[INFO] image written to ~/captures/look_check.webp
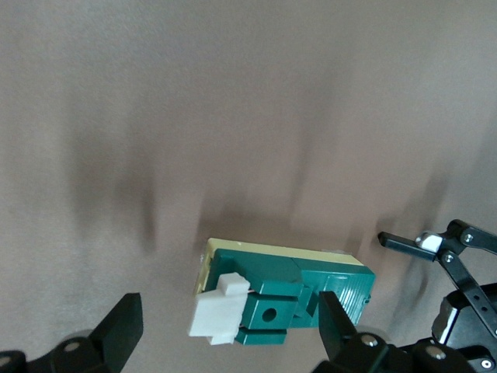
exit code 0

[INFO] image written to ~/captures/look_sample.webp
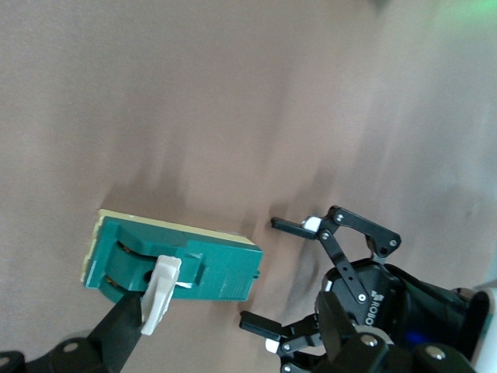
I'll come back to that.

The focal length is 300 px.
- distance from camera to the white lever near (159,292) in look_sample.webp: 14.8 cm
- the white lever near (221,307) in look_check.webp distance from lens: 15.5 cm
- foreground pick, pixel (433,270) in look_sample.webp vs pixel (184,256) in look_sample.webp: pixel (184,256) in look_sample.webp
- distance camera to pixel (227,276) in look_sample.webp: 22.1 cm
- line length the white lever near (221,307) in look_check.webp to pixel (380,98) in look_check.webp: 17.3 cm
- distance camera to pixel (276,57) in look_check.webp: 17.7 cm
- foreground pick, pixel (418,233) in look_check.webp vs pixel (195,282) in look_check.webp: pixel (195,282) in look_check.webp
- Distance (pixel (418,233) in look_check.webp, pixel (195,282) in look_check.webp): 19.8 cm
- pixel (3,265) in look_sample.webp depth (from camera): 17.5 cm
